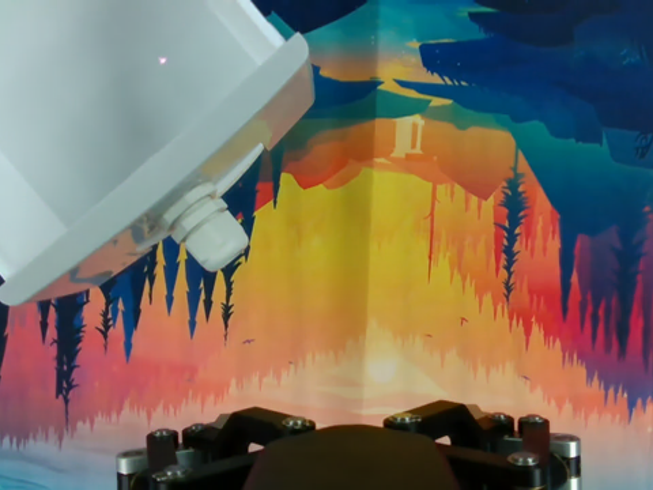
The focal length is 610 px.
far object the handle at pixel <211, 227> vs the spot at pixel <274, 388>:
spot at pixel <274, 388>
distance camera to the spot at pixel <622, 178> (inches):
17.3
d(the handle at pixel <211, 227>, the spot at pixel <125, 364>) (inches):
8.8
